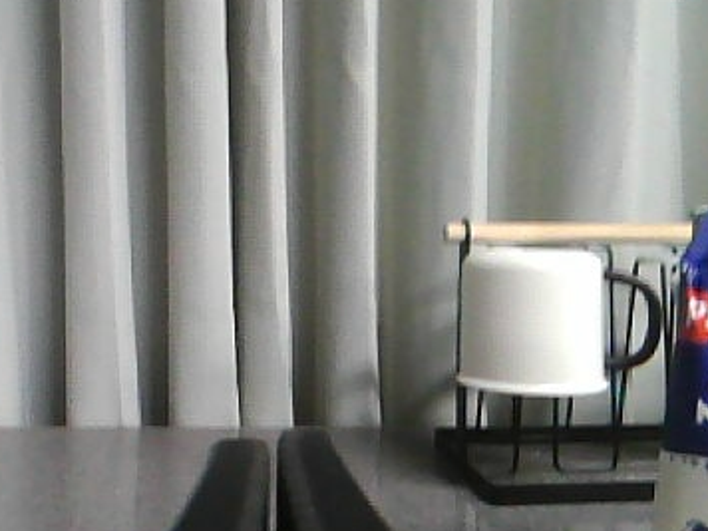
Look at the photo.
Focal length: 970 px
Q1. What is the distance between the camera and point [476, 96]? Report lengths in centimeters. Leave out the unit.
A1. 78.2

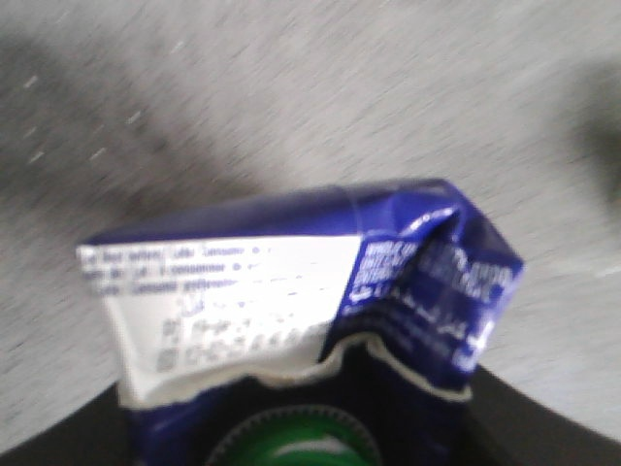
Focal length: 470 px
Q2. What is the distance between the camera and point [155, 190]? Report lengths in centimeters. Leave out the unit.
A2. 27.9

